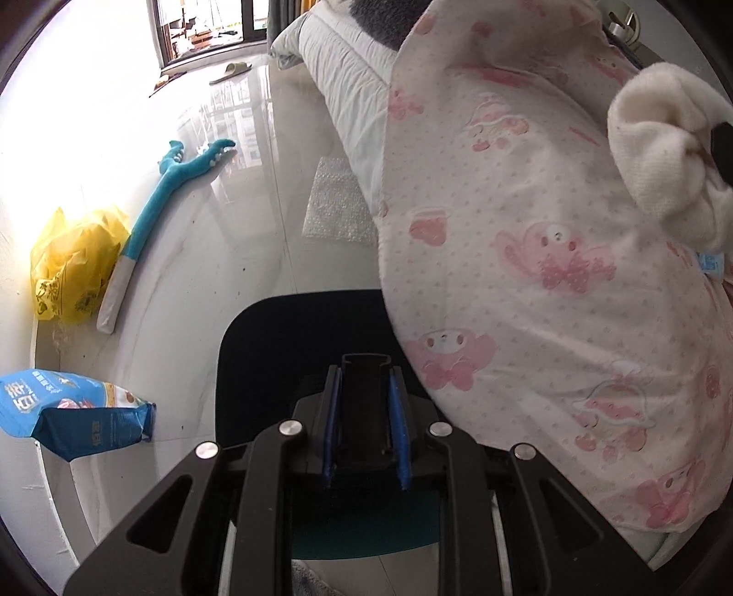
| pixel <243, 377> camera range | 0.201 meters |
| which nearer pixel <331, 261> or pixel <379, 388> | Pixel <379, 388> |
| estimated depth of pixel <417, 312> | 0.217 meters |
